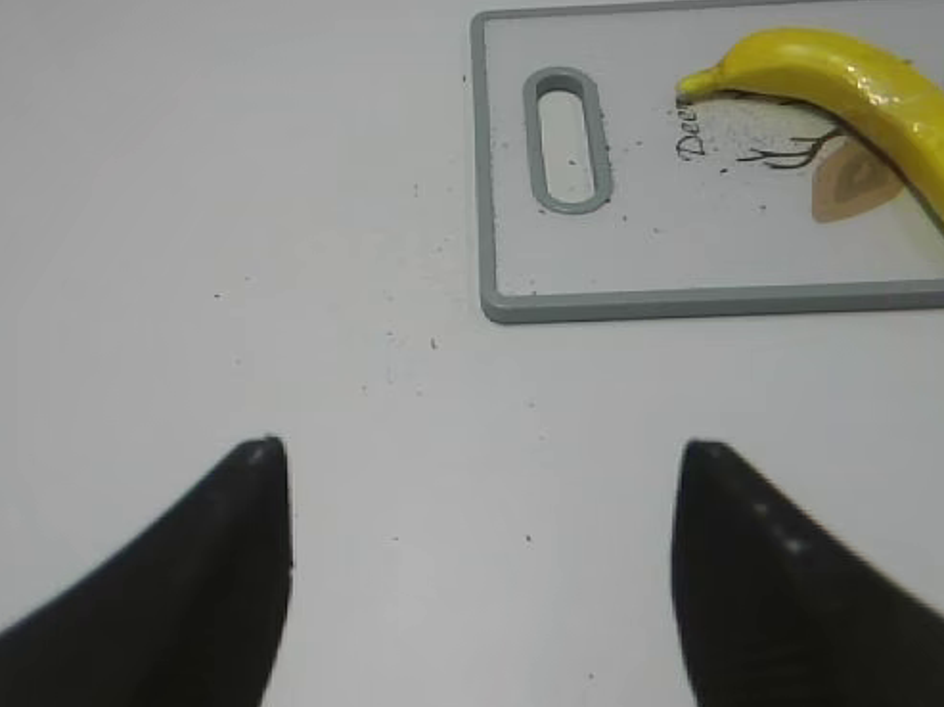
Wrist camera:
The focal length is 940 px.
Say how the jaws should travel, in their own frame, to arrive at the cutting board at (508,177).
It's 1.7 centimeters right, 5.2 centimeters down and 35.3 centimeters forward in the gripper's frame.

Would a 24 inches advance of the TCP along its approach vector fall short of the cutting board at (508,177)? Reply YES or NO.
NO

